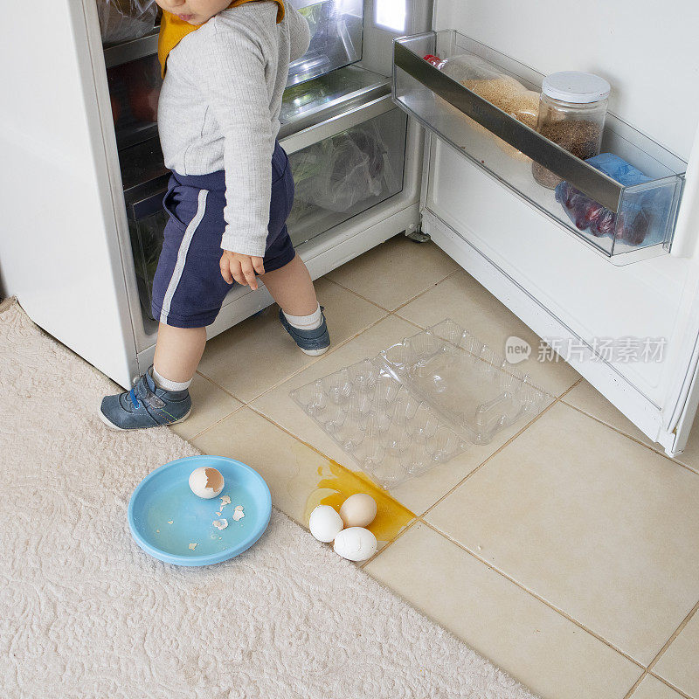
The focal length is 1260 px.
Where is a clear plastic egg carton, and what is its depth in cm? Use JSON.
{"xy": [419, 401], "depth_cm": 190.4}
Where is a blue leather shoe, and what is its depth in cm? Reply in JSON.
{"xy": [145, 406], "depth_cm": 182.2}
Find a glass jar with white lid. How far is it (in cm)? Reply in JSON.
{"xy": [571, 116], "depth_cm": 163.9}
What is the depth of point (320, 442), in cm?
182.9
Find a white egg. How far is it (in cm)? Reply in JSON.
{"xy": [356, 543], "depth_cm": 163.4}
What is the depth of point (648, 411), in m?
1.76
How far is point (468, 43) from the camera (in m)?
1.91
